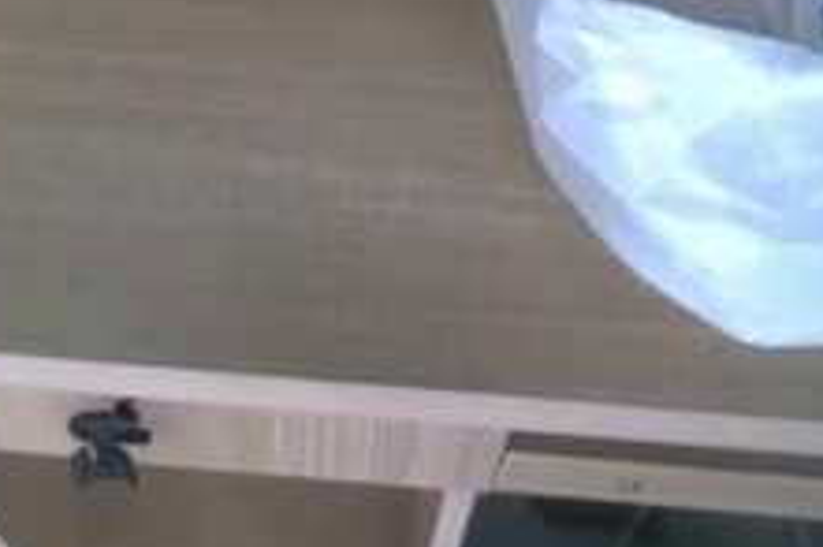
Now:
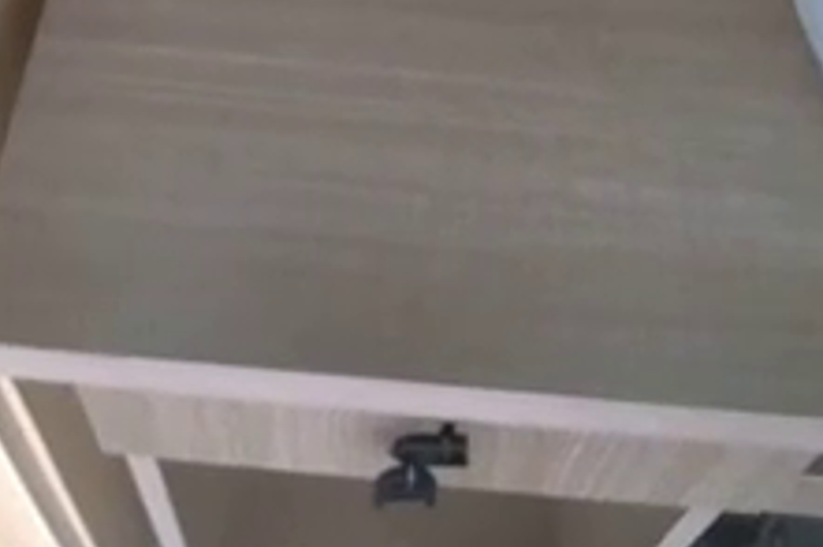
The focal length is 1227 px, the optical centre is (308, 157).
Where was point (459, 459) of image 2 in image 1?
[140, 436]
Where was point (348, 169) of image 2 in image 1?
[27, 149]
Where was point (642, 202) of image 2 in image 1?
[314, 179]
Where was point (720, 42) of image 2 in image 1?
[420, 21]
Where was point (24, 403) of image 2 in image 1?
out of view
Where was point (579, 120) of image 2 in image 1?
[264, 100]
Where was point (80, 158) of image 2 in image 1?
out of view
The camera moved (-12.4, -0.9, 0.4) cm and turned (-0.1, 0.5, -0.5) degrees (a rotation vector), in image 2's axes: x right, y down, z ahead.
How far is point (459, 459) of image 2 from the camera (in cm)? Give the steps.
In image 1: (140, 436)
Lens distortion: small
Corrected for the turn = (140, 436) rotated by (0.1, -0.5, 0.5) degrees = (127, 433)
Shift in x = 127 − 459 = -332 px
Pixels from centre = 127 − 308 = -181 px
Depth = (focal length × move right − pixels from centre × move ahead) ÷ shift = (1227 × (-12.4) − (-181) × 0.4) ÷ (-332) = (-15214.8 − (-72.4)) ÷ (-332) = -15142.4 ÷ (-332) = 45.6 cm
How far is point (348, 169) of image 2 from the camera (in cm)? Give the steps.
In image 1: (27, 149)
Lens distortion: small
Corrected for the turn = (27, 149) rotated by (0.1, -0.5, 0.5) degrees = (16, 144)
Shift in x = 16 − 348 = -332 px
Pixels from centre = 16 − 308 = -292 px
Depth = (focal length × move right − pixels from centre × move ahead) ÷ shift = (1227 × (-12.4) − (-292) × 0.4) ÷ (-332) = (-15214.8 − (-116.8)) ÷ (-332) = -15098 ÷ (-332) = 45.5 cm
